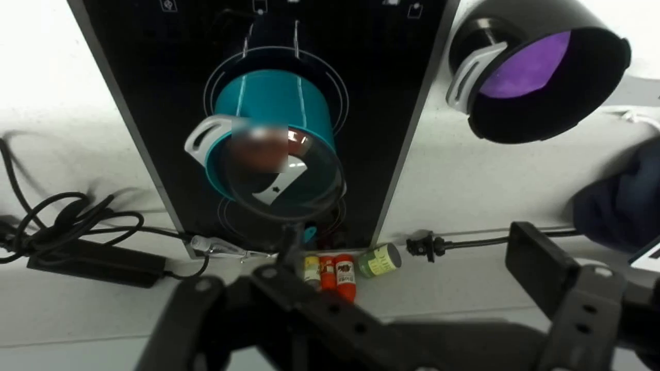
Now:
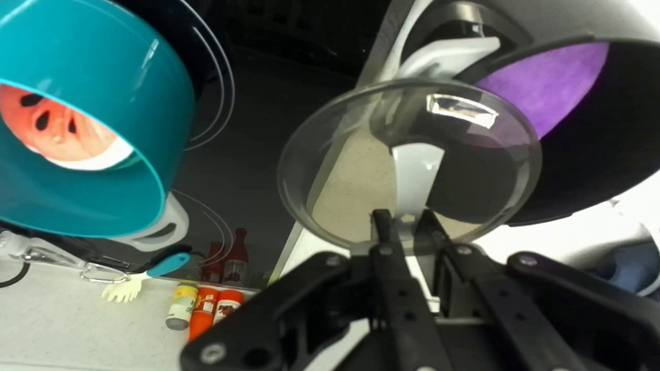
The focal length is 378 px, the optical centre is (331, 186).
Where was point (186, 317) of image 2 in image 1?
[318, 278]
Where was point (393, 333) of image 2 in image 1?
on the gripper
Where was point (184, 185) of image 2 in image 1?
hidden
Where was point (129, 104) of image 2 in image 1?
[319, 122]
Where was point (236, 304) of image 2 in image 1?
[350, 263]
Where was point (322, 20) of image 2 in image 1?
[399, 49]
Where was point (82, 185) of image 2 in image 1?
hidden
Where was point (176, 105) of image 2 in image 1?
[329, 118]
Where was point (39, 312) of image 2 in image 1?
hidden
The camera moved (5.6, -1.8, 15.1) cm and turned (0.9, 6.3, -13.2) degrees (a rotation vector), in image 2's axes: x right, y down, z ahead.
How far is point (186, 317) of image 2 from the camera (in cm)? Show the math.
In image 1: (318, 278)
Lens distortion: small
Without the rotation = (318, 278) rotated by (-0.9, -6.3, 13.2) degrees = (254, 275)
Shift in x = 254 − 186 = 68 px
Pixels from centre = 254 − 331 = -77 px
Depth = (focal length × move right − pixels from centre × move ahead) / shift = (378 × 5.6 − (-77) × 15.1) / 68 = (2116.8 − (-1162.7)) / 68 = 3279.5 / 68 = 48.2 cm
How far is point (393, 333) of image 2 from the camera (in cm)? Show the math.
In image 1: it moves with the camera, so can't triangulate
Depth ≈ 8.2 cm
